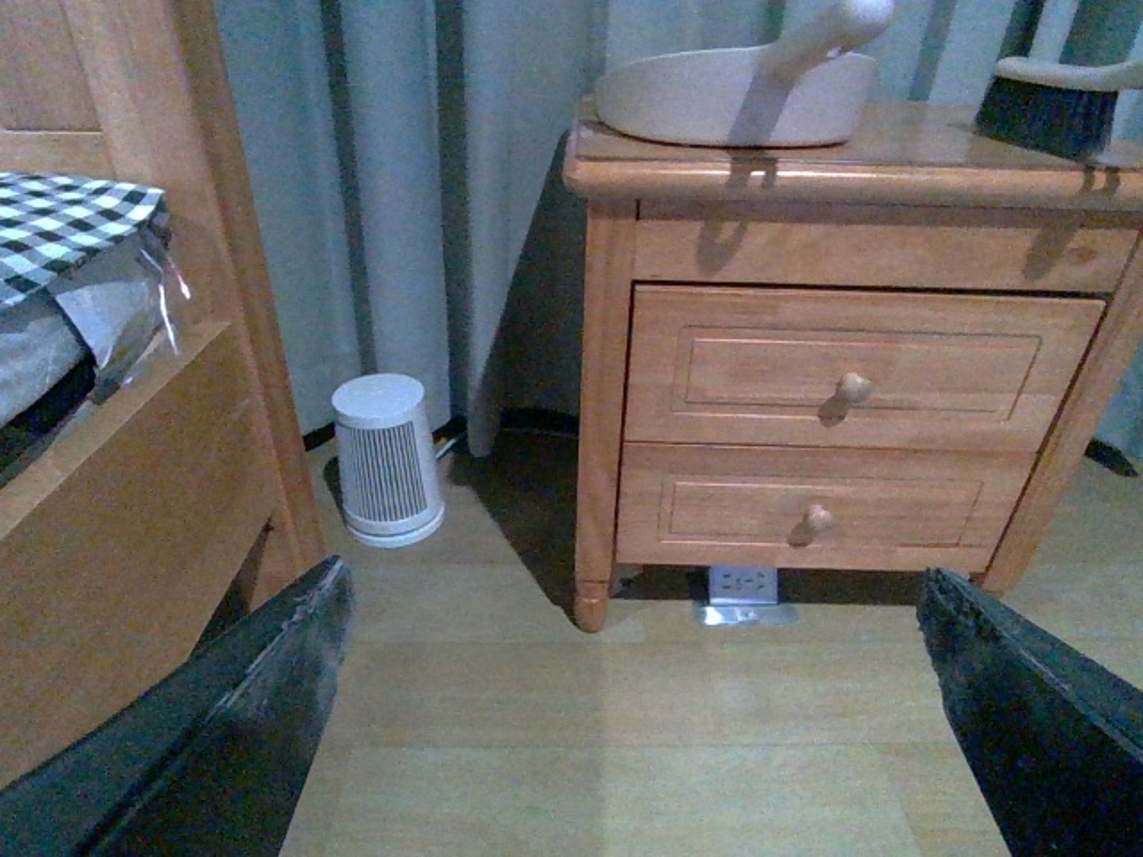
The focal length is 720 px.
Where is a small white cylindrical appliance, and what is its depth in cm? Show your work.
Position in the image: (386, 459)
Edge pixels: (370, 375), (400, 545)
Span in the image = √((400 − 370)² + (545 − 375)²) = 173 px
True span ≈ 22.1 cm
Distance from the camera = focal length × true span / span in the image = 720 × 22.1 / 173 = 92.0 cm
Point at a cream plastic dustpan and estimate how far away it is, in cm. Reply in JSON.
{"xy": [795, 90], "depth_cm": 53.3}
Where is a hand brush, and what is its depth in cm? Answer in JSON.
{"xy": [1054, 108], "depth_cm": 58.6}
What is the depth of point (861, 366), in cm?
60.7
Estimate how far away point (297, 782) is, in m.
0.087
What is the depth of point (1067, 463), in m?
0.654
